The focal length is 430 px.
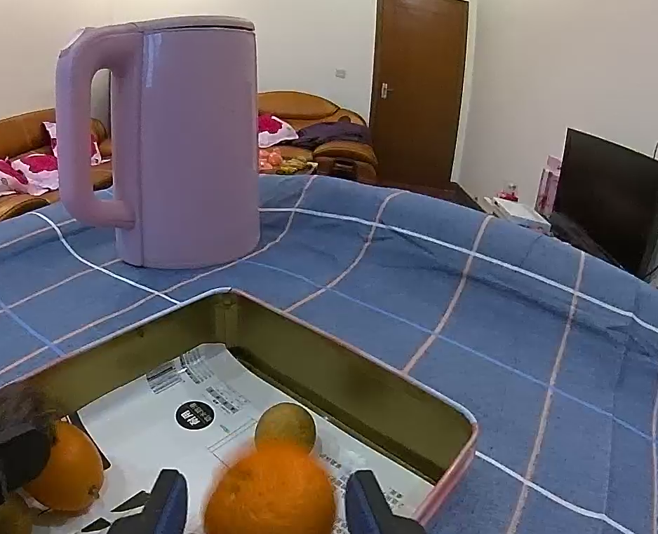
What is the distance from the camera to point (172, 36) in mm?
278

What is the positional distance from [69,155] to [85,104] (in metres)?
0.039

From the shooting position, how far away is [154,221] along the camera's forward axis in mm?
331

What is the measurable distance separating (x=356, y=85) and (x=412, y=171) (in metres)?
1.015

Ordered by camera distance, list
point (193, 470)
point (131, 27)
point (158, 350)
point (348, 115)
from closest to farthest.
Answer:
1. point (193, 470)
2. point (158, 350)
3. point (131, 27)
4. point (348, 115)

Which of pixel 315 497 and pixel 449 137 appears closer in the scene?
pixel 315 497

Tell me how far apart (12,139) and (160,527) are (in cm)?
305.1

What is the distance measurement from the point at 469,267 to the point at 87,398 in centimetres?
28.1

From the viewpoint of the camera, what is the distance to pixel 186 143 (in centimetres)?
31.7

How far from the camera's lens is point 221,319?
0.748 ft

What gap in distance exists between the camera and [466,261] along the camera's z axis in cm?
33.4

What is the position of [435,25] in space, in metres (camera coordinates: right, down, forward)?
(1.111, -2.427, 3.690)

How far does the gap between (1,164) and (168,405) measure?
2.413 metres

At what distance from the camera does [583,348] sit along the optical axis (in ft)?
0.893

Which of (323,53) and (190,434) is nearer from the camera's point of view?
(190,434)

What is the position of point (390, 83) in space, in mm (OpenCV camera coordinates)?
(641, -1828, 3949)

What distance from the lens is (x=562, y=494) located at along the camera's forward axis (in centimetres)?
17.1

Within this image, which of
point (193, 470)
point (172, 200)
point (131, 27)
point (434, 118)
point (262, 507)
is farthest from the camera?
point (434, 118)

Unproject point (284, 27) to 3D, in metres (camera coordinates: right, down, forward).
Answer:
(-0.322, -2.359, 3.715)

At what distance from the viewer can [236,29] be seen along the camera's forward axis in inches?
12.03

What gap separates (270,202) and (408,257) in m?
0.163

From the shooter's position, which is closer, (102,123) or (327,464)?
(327,464)

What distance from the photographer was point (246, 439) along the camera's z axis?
0.604 ft
